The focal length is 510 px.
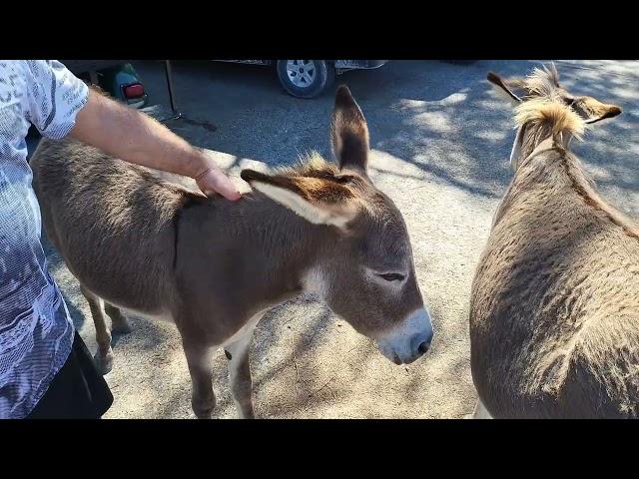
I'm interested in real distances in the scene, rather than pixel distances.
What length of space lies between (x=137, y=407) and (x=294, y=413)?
39.8 inches

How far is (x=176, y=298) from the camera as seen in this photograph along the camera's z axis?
240 cm

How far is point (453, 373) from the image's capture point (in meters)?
3.46

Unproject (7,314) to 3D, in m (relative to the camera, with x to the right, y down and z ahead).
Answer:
(-0.89, 0.21, 1.45)

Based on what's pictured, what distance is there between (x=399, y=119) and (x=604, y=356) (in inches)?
234

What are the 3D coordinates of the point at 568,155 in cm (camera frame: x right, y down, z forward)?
(131, -44, 267)

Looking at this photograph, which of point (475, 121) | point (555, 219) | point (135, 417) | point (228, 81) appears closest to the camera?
point (555, 219)

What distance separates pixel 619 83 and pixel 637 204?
13.7 feet

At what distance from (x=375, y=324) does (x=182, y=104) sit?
6.34 meters

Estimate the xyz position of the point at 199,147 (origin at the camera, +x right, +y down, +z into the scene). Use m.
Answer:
(-1.51, -1.16, 6.38)

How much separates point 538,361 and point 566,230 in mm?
649

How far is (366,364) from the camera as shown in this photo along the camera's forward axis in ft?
11.6

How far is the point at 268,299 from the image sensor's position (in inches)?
91.2

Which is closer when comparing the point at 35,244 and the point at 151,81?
the point at 35,244

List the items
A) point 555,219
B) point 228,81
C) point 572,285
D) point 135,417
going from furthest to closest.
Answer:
1. point 228,81
2. point 135,417
3. point 555,219
4. point 572,285

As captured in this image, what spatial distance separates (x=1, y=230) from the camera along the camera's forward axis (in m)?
1.38

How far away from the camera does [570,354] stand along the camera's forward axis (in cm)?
178

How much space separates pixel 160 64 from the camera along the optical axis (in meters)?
9.10

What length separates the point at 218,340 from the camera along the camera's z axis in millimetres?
2395

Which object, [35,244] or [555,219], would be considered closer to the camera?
[35,244]

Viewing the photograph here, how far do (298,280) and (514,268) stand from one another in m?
1.00

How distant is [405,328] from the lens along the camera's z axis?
7.14 feet

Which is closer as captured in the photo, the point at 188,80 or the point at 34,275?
the point at 34,275
